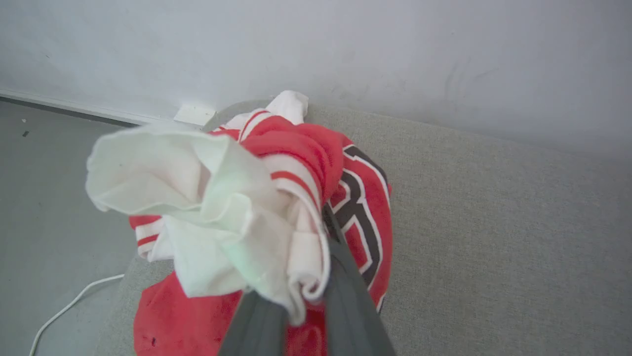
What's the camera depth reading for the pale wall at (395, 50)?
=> 31.0 cm
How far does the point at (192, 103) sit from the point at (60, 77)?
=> 44.8 cm
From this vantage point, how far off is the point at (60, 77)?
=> 65.8 cm
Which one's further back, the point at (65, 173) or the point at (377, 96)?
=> The point at (65, 173)
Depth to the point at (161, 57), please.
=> 46.5 cm
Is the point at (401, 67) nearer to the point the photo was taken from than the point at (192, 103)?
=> Yes
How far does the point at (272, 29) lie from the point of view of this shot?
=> 34.0 cm
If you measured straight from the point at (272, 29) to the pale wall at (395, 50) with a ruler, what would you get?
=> 17.1 cm
